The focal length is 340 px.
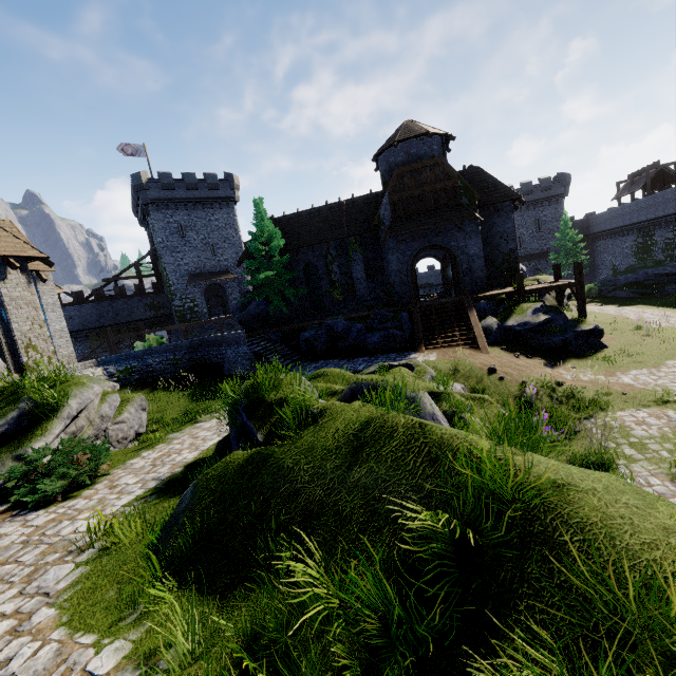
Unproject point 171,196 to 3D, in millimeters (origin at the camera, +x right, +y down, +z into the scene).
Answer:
(-19118, -16205, 38844)

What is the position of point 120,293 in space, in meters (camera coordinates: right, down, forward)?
(-25.17, -5.20, 39.19)

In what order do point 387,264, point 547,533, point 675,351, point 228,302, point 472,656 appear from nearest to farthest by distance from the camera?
point 472,656 < point 547,533 < point 675,351 < point 387,264 < point 228,302

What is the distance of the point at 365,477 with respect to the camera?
398 centimetres

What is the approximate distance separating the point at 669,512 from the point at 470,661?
7.55 ft

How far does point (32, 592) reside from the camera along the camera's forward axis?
172 inches

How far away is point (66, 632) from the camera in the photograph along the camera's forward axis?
143 inches

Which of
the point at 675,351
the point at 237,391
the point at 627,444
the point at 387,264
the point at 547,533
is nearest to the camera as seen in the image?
the point at 547,533

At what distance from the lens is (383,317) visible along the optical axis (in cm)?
2048

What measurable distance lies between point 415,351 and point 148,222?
127 ft

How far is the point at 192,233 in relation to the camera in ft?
133

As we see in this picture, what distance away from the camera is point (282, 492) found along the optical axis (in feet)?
14.0

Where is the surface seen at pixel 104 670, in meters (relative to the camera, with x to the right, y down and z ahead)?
(-2.13, 3.03, 3.08)

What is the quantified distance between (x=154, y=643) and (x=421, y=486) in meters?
3.07

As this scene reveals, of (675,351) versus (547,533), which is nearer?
(547,533)

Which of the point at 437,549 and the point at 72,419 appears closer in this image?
the point at 437,549

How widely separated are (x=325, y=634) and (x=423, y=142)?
28280 millimetres

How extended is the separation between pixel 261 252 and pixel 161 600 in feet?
77.9

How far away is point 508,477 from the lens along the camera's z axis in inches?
133

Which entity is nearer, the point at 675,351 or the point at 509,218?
the point at 675,351

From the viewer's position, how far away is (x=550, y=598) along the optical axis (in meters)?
2.62

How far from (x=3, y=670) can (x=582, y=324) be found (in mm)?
22676

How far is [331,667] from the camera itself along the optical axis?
8.93ft
